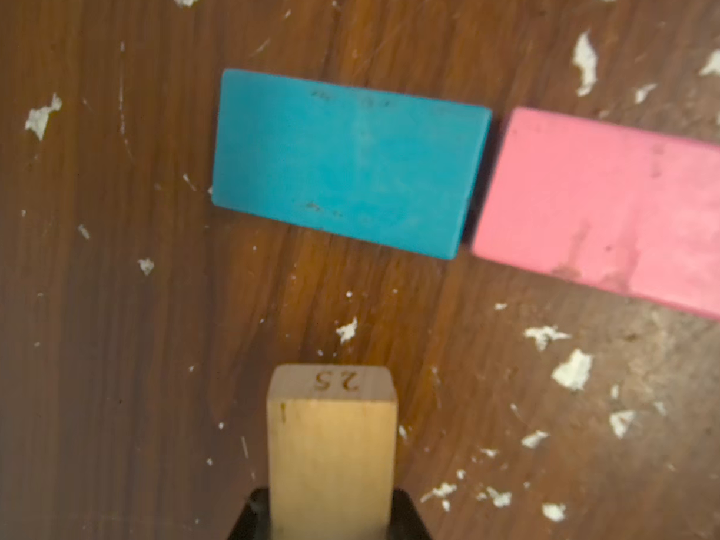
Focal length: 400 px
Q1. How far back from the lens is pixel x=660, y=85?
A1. Its depth is about 3.5 in.

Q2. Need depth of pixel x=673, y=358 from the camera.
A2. Maybe 3.9 in.

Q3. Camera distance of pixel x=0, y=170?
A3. Roughly 4.6 in from the viewpoint.

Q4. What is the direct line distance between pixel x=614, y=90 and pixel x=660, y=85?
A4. About 0.3 in, straight-line.

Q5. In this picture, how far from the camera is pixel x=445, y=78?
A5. Approximately 3.7 in.

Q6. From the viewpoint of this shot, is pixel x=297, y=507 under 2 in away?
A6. No

